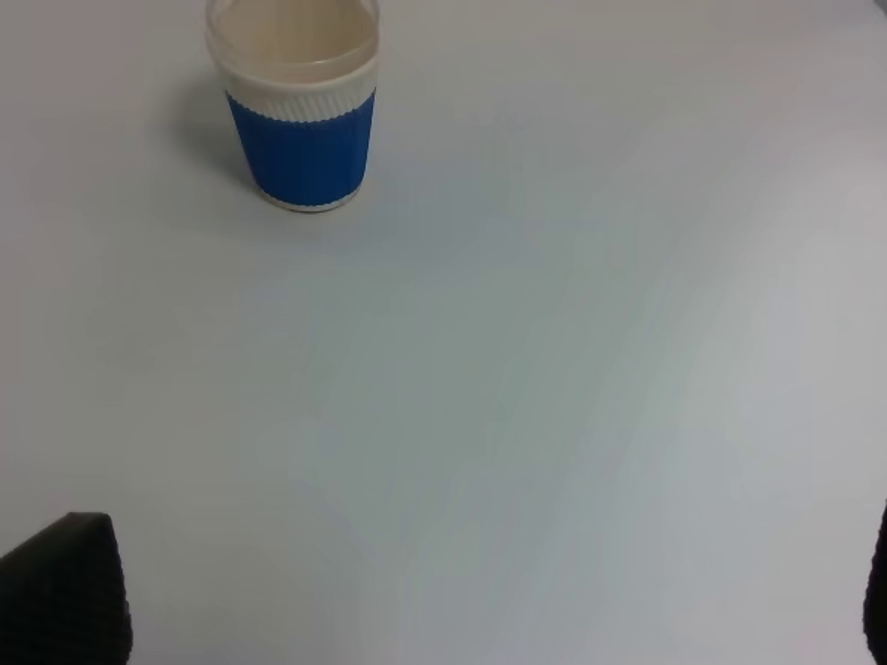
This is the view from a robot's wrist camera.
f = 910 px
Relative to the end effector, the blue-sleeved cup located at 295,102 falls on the left.
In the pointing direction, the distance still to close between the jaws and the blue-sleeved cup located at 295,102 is 0.232 m.
